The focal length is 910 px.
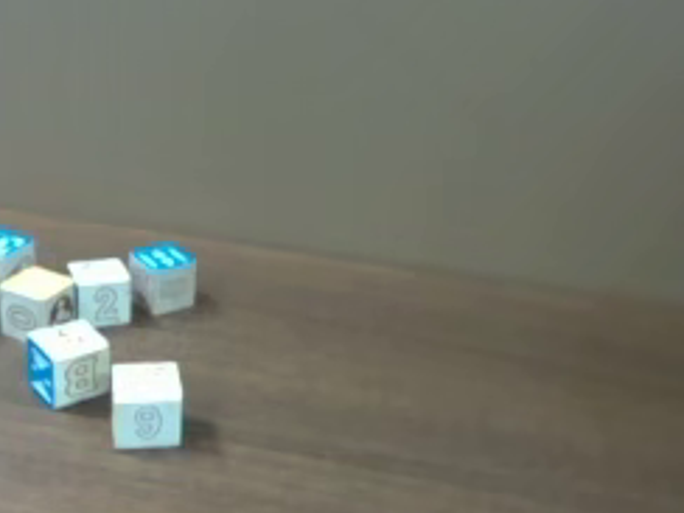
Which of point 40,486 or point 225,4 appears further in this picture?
point 225,4

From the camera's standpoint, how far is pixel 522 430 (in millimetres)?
466

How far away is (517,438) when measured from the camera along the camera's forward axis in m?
0.457

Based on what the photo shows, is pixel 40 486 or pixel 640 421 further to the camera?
pixel 640 421

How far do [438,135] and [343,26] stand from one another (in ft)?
0.310

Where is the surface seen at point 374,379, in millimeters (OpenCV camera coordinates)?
(17, 67, 492)

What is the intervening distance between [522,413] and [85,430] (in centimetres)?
22.3

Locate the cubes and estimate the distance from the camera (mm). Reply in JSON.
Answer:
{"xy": [68, 363], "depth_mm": 425}

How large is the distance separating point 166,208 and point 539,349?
0.277 metres

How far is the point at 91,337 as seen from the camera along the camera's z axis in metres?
0.439

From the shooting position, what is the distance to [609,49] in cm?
57.4

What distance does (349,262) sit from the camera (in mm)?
633

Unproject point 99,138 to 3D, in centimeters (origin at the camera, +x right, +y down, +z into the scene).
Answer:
(-16.9, -8.2, 63.1)

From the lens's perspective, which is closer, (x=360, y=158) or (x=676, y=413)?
(x=676, y=413)

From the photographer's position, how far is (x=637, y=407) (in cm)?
50.0

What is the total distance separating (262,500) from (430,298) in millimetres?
235

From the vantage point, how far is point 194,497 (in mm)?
387

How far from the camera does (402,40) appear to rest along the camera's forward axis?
58.4cm
